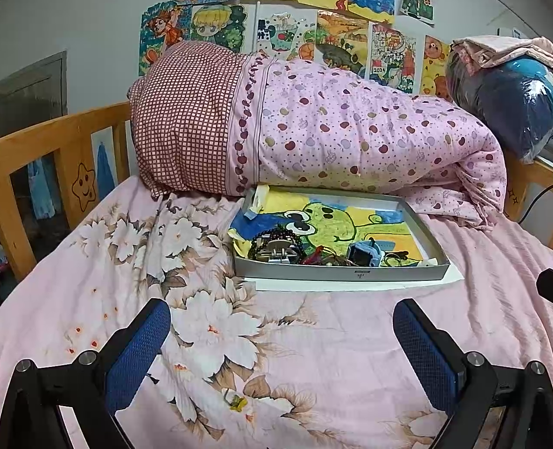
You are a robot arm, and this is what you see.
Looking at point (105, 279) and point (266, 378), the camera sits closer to point (266, 378).
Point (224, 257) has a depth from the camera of 15.0 inches.
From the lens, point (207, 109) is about 19.7 inches away.
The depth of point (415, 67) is 41.7 inches.
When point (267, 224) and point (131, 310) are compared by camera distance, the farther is point (267, 224).
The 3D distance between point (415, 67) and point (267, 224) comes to 48.5 inches.
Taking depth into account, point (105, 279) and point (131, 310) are 2.9 inches apart.
